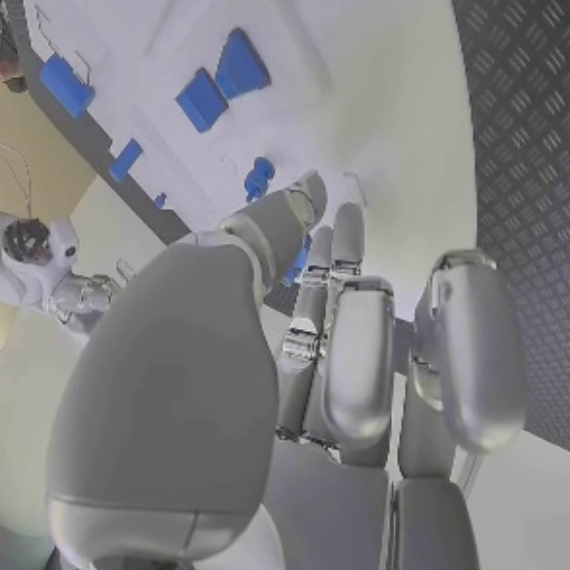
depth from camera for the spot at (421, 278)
about 16.3 centimetres

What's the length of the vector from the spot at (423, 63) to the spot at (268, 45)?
about 5.9 centimetres

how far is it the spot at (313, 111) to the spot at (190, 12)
about 6.9 centimetres

